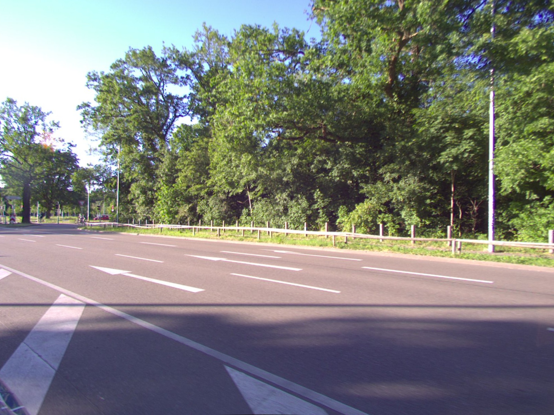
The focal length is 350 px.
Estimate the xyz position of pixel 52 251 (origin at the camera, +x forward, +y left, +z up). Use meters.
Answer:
(13.33, 8.87, -1.69)

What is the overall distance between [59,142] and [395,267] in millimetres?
57116

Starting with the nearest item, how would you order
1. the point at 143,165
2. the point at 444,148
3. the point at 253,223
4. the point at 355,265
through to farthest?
the point at 355,265
the point at 444,148
the point at 253,223
the point at 143,165

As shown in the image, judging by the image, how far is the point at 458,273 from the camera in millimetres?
8829

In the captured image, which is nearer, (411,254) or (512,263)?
(512,263)

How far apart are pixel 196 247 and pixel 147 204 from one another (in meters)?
32.2

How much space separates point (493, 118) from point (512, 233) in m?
6.44

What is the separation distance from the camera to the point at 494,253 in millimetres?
13755

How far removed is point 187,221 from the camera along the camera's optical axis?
30.0 metres

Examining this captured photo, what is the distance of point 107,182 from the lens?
136 ft

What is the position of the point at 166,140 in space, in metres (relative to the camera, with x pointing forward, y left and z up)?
(41.28, 13.43, 7.92)

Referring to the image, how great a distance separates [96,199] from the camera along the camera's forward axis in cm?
4801

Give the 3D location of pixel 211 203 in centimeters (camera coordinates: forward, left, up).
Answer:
(2796, 536, 35)

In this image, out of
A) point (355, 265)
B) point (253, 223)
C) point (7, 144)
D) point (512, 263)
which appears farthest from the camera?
point (7, 144)

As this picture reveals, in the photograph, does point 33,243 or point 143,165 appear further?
point 143,165

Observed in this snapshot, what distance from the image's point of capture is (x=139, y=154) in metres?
38.5

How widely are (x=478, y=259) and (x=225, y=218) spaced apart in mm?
22133

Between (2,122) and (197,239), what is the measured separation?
43344 mm

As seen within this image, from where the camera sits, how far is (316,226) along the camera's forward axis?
72.9 feet

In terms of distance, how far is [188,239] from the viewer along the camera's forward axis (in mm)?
21011

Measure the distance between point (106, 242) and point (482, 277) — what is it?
1630 centimetres

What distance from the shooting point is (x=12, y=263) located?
32.8ft

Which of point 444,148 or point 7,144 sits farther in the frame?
point 7,144
